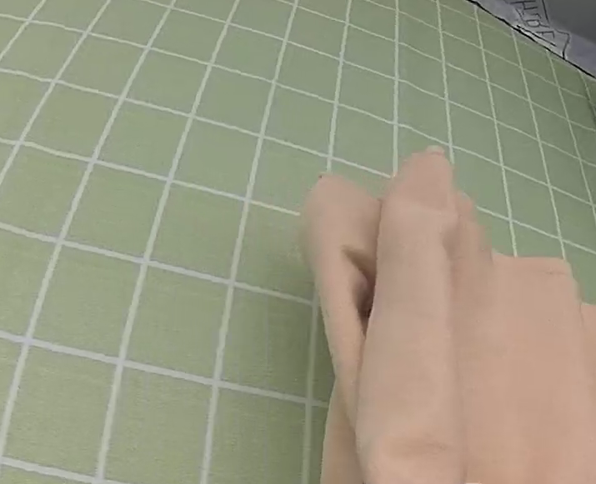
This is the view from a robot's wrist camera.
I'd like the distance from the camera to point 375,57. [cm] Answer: 40.6 centimeters
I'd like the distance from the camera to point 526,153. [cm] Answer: 40.3 centimeters
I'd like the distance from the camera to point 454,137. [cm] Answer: 38.2 centimeters
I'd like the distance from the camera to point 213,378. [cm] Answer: 23.6 centimeters
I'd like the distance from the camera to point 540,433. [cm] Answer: 16.5 centimeters
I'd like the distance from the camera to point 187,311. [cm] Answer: 25.0 centimeters
